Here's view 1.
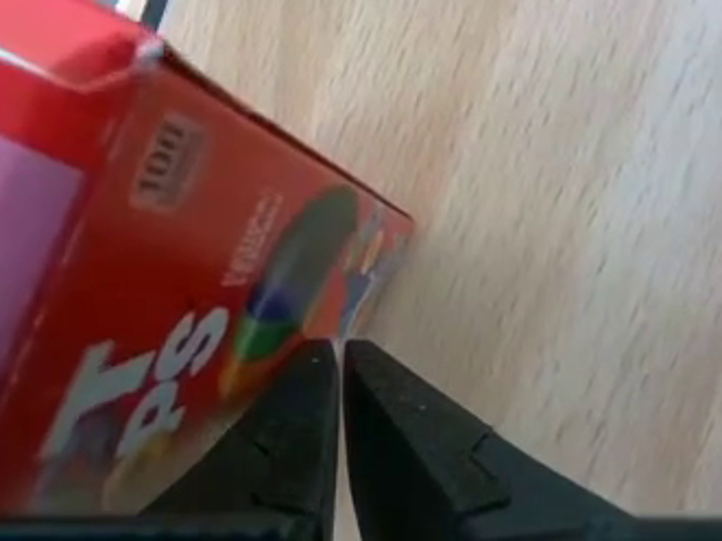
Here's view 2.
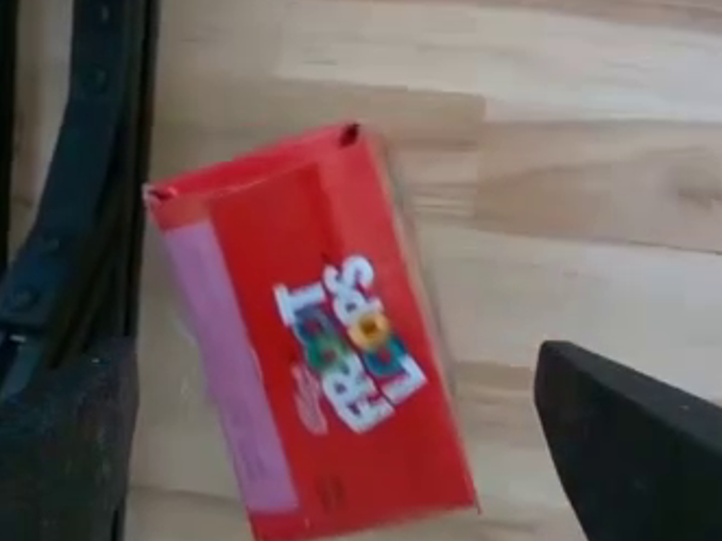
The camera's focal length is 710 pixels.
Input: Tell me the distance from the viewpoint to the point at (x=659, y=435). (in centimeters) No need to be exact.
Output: 8
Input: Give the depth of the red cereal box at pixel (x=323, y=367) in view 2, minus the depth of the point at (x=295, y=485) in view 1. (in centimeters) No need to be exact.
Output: 6
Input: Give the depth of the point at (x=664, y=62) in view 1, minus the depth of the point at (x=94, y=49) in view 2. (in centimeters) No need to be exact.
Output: -6
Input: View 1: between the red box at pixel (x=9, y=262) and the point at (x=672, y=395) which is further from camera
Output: point at (x=672, y=395)
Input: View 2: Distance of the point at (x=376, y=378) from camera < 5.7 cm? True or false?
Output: False.
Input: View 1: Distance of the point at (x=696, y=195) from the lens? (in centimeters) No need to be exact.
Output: 15
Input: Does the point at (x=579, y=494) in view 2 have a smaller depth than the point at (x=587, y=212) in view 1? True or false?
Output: True.
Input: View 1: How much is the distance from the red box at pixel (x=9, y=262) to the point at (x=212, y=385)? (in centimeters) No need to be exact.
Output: 4
